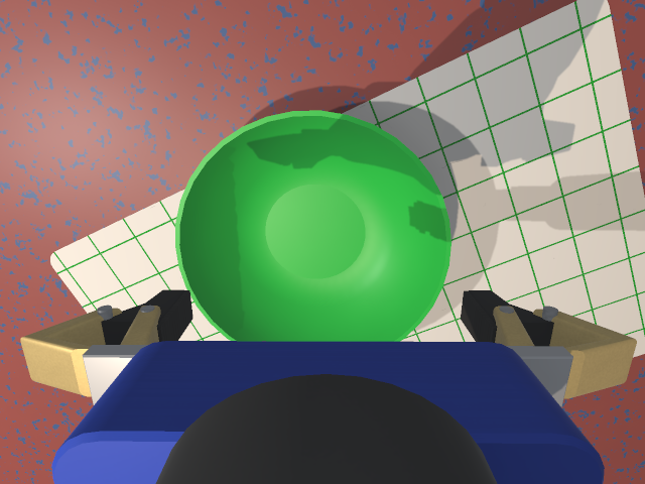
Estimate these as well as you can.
the bowl seen at column 312, row 232 distance from lens: 29.6 centimetres
pixel column 615, row 471 vs pixel column 521, row 237 farther: pixel column 615, row 471
real distance pixel column 336, row 67 to the bowl seen at column 312, row 232: 11.8 centimetres
pixel column 521, row 237 → pixel column 212, row 222 length: 23.3 centimetres
pixel column 336, row 67 distance from lens: 25.9 centimetres
